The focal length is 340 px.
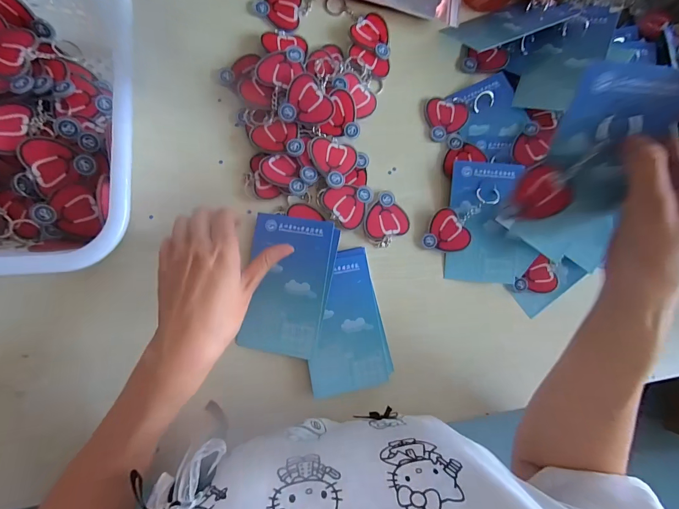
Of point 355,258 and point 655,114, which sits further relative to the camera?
point 355,258

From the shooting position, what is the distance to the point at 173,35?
0.36 meters

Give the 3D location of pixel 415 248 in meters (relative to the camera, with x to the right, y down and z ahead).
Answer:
(0.087, -0.007, 0.390)

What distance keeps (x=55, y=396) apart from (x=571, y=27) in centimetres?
67.9

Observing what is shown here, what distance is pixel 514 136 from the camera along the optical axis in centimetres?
40.6

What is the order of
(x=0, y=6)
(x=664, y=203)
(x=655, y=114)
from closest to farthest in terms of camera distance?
1. (x=664, y=203)
2. (x=655, y=114)
3. (x=0, y=6)

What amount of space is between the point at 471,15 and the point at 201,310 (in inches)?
18.46

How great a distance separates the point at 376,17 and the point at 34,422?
546 mm

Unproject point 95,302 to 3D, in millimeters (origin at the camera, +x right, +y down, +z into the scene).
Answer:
(-228, 45, 321)

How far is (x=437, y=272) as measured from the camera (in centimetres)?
39.4

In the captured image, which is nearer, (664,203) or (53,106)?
(664,203)

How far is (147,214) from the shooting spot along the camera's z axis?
1.123 feet

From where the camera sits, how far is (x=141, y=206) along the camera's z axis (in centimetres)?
33.9

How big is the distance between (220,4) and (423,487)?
0.50 m

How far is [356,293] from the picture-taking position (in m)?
0.36

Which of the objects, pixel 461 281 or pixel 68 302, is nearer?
pixel 68 302

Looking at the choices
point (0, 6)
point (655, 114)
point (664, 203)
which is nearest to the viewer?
point (664, 203)

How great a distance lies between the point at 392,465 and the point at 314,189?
0.27 m

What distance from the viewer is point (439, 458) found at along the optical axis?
0.24 meters

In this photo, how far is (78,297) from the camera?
0.32 meters

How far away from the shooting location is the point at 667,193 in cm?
21.4

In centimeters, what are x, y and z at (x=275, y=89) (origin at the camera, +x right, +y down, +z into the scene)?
(-6.7, -17.2, 35.7)

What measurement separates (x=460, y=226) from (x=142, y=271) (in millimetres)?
340
